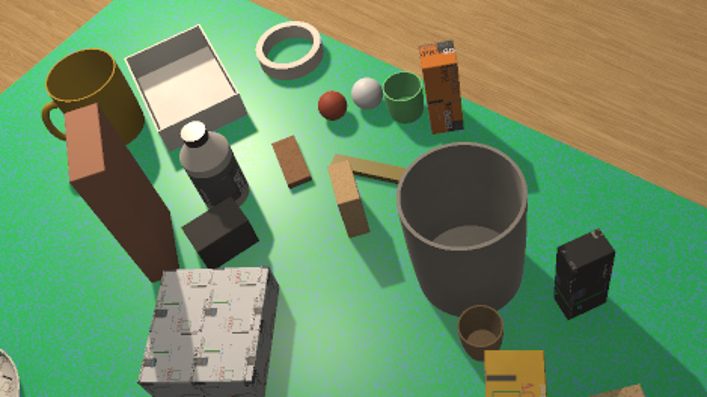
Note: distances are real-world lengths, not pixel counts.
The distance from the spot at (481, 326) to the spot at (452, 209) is 14.0 centimeters.
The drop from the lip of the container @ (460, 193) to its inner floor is 15.2 centimeters.
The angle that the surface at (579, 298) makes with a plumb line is 0°.
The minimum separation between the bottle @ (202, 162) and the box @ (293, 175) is 4.7 centimeters.
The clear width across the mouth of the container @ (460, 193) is 12.3 centimeters.
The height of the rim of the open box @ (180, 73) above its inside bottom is 4.2 centimeters.
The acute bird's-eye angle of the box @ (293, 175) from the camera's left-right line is 70°.
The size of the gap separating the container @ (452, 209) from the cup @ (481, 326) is 0.7 centimeters.
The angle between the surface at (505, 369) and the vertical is 90°.
